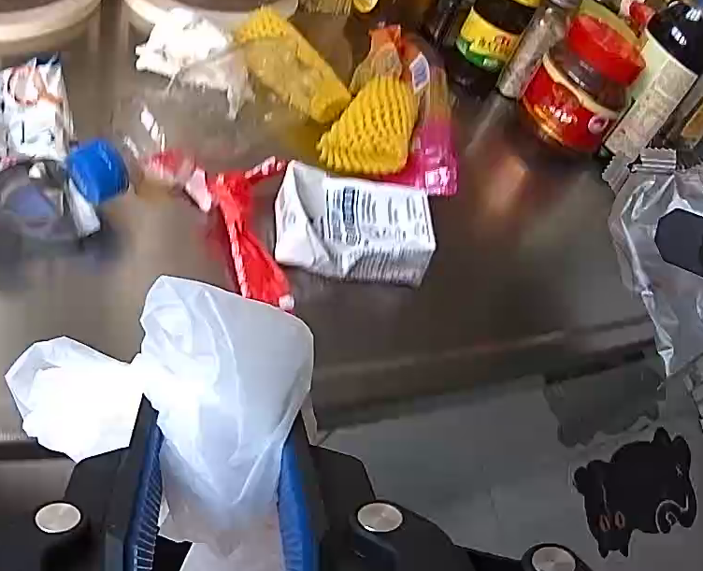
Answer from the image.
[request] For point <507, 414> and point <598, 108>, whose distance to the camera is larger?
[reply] point <507, 414>
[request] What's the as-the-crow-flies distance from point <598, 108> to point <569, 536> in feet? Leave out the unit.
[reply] 3.7
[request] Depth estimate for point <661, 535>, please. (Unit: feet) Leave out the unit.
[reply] 4.3
